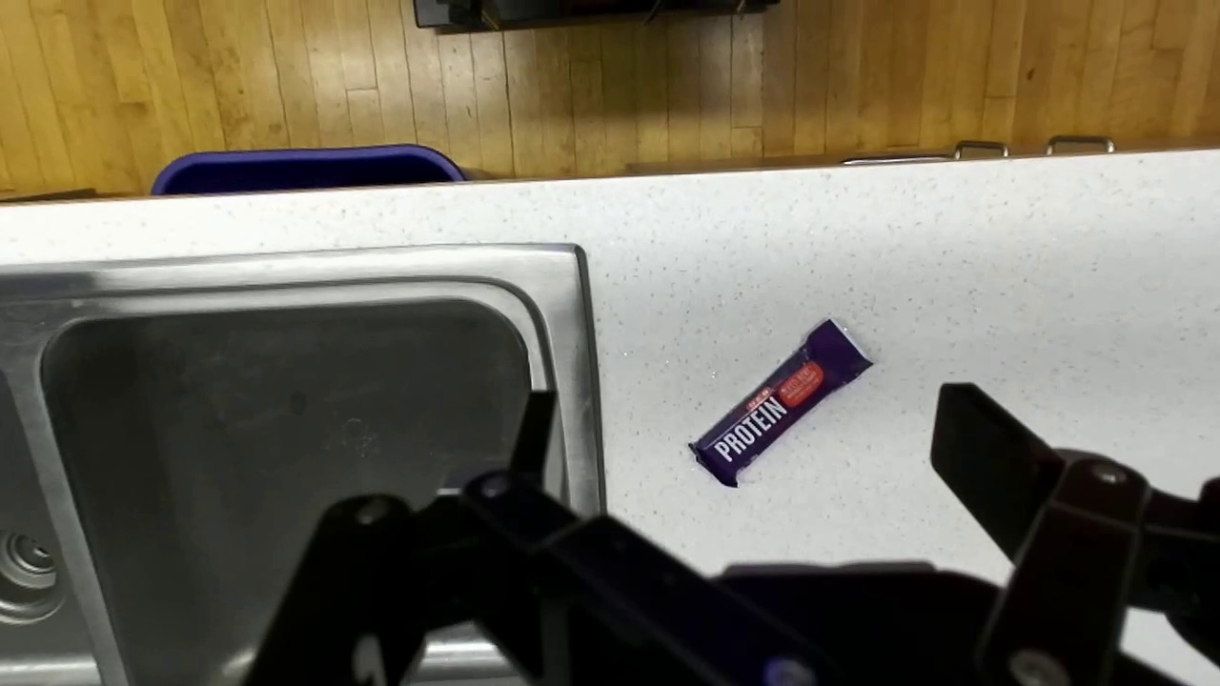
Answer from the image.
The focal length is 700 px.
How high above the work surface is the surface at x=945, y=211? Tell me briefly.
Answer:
Its height is 0.0 centimetres.
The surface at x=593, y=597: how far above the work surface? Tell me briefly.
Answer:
It's 40.7 centimetres up.
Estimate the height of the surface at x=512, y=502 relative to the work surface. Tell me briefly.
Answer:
It's 38.3 centimetres up.
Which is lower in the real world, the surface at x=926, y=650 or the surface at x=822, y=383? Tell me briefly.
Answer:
It's the surface at x=822, y=383.
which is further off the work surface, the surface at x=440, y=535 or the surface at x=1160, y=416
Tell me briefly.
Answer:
It's the surface at x=440, y=535.
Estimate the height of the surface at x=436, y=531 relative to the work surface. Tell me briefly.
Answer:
Its height is 38.1 centimetres.
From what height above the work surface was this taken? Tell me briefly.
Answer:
It's 48.0 centimetres up.
